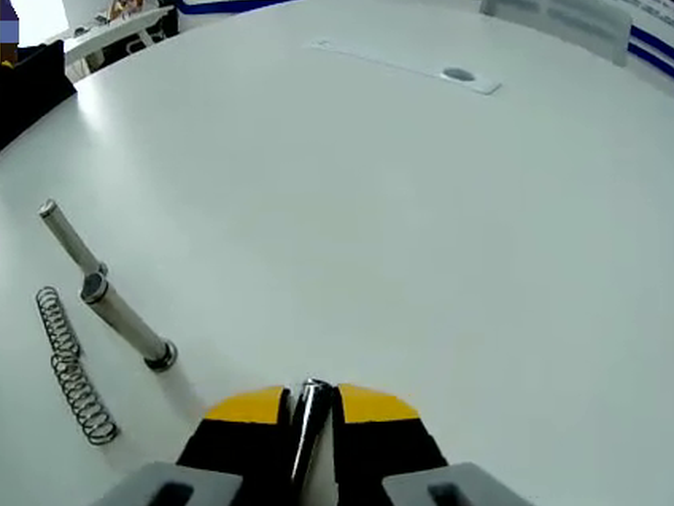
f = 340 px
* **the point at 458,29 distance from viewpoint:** 50.8 centimeters
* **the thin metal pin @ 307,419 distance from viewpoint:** 11.0 centimeters
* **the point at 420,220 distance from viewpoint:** 18.3 centimeters
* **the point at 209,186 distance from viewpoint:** 21.0 centimeters
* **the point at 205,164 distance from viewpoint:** 22.9 centimeters
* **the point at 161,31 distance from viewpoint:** 172.6 centimeters
